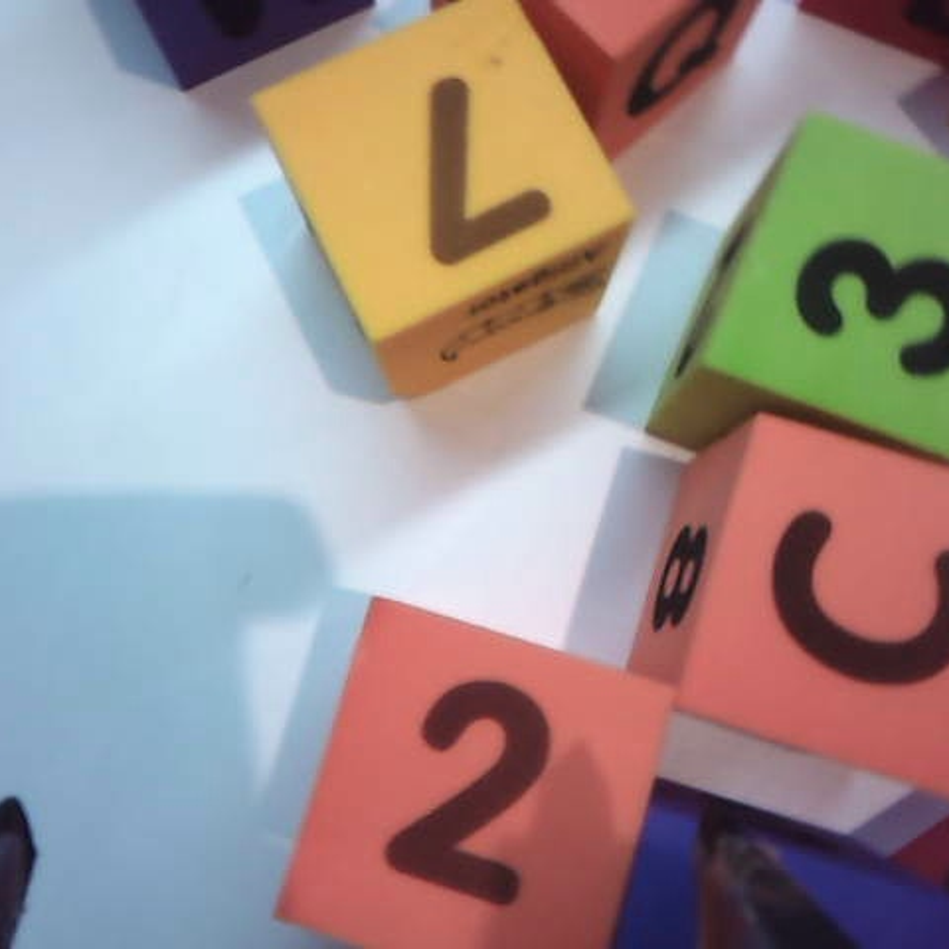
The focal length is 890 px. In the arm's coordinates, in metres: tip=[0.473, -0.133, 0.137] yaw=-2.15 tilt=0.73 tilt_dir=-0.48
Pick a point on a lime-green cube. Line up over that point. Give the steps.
Lime-green cube: at (876, 305)
Where the gripper would land: (407, 788)
Offset right in the image ≈ 0.076 m
Offset up in the image ≈ 0.078 m
Image right, in the arm's axes = (cos(yaw), sin(yaw)) = (cos(-2.15), sin(-2.15)) = (-0.547, -0.837)
Image up, in the arm's axes = (-sin(yaw), cos(yaw)) = (0.837, -0.547)
Move = offset right × image right + offset up × image up = 0.076 × (-0.547, -0.837) + 0.078 × (0.837, -0.547) = (0.024, -0.106) m
Goal = tip + move = (0.473, -0.133) + (0.024, -0.106) = (0.497, -0.239) m
Distance to move = √(0.024² + (-0.106)²) = 0.109 m
Lined up before moving (within 0.02 m)? 0.109 ≥ 0.02, so no
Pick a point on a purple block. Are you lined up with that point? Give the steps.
Purple block: at (210, 38)
Where the gripper would land: (407, 788)
Offset right in the image ≈ -0.051 m
Offset up in the image ≈ 0.153 m
Image right, in the arm's axes = (cos(yaw), sin(yaw)) = (cos(-2.15), sin(-2.15)) = (-0.547, -0.837)
Image up, in the arm's axes = (-sin(yaw), cos(yaw)) = (0.837, -0.547)
Move = offset right × image right + offset up × image up = -0.051 × (-0.547, -0.837) + 0.153 × (0.837, -0.547) = (0.156, -0.041) m
Goal = tip + move = (0.473, -0.133) + (0.156, -0.041) = (0.629, -0.174) m
Distance to move = √(0.156² + (-0.041)²) = 0.161 m
Lined up (within 0.02 m)? 0.161 ≥ 0.02, so no
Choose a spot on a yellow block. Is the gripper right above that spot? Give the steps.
Yellow block: at (459, 192)
Where the gripper would land: (407, 788)
Offset right in the image ≈ 0.007 m
Offset up in the image ≈ 0.098 m
Image right, in the arm's axes = (cos(yaw), sin(yaw)) = (cos(-2.15), sin(-2.15)) = (-0.547, -0.837)
Image up, in the arm's axes = (-sin(yaw), cos(yaw)) = (0.837, -0.547)
Move = offset right × image right + offset up × image up = 0.007 × (-0.547, -0.837) + 0.098 × (0.837, -0.547) = (0.078, -0.059) m
Goal = tip + move = (0.473, -0.133) + (0.078, -0.059) = (0.551, -0.192) m
Distance to move = √(0.078² + (-0.059)²) = 0.098 m
Lined up (within 0.02 m)? 0.098 ≥ 0.02, so no
